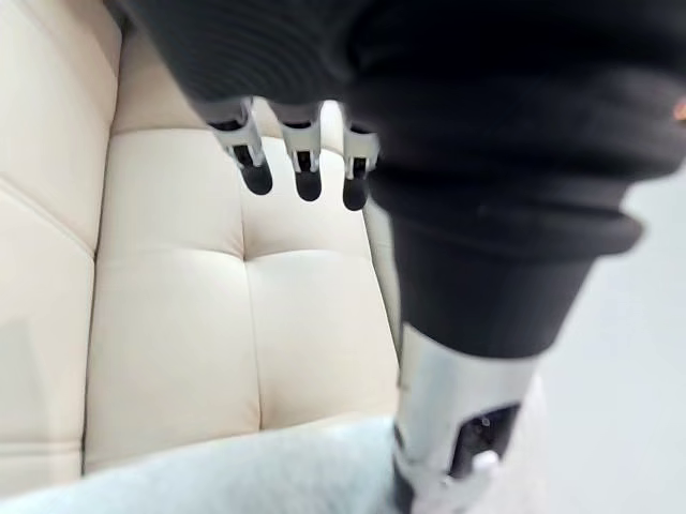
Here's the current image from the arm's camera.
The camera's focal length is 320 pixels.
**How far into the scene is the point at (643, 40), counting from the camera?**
0.031 meters

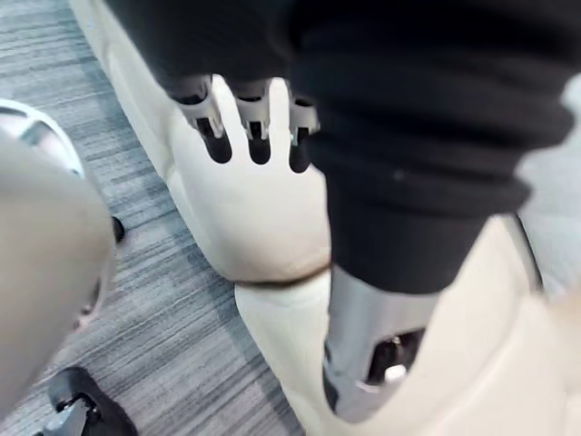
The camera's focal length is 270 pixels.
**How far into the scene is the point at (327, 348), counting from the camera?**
0.085 meters

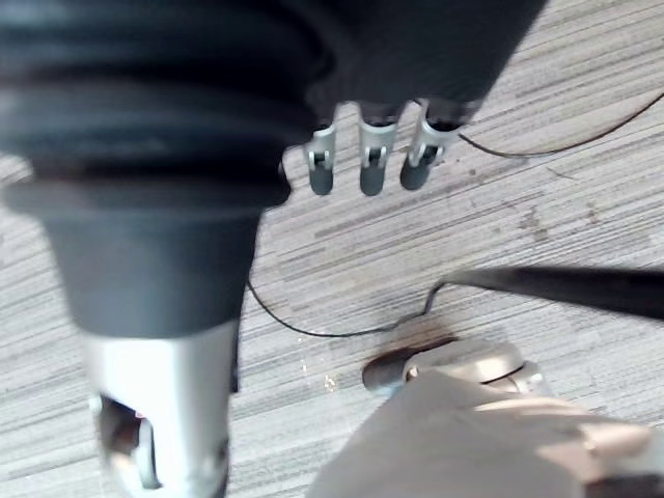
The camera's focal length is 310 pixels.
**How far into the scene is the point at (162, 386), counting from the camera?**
0.073 meters

